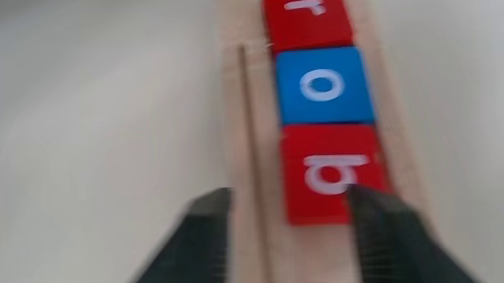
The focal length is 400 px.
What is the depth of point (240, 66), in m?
0.153
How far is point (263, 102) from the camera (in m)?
0.145
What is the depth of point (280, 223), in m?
0.125
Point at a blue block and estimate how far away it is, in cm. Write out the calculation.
Pixel: (321, 82)
Opposite edges: (278, 89), (366, 84)
Size in the image = sqrt((366 - 278)**2 + (89 - 84)**2) = 88 px
True size ~ 3.0 cm
Depth = focal length * true size / size in the image = 400 * 3.0 / 88 = 13.6 cm
